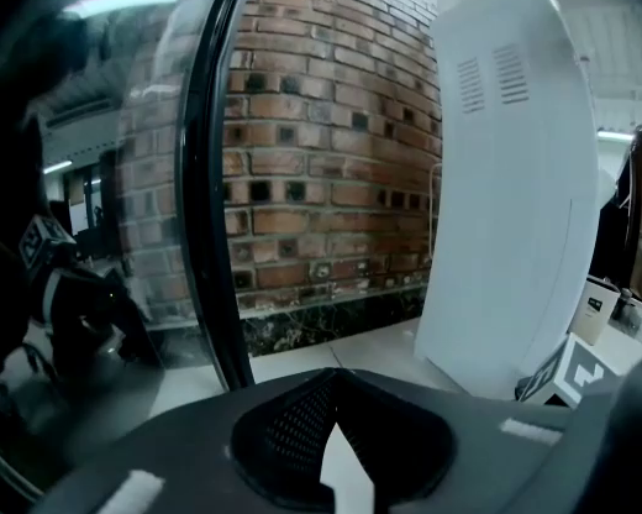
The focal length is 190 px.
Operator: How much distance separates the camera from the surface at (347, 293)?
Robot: The depth is 48.4 centimeters.
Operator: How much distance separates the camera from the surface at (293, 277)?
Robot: The depth is 42.8 centimeters.
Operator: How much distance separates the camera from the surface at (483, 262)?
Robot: The depth is 25.4 centimeters.
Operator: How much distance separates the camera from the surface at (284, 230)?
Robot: The depth is 40.1 centimeters.
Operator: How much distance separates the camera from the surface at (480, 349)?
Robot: The depth is 24.8 centimeters.
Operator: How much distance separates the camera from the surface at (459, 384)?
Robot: The depth is 27.6 centimeters.
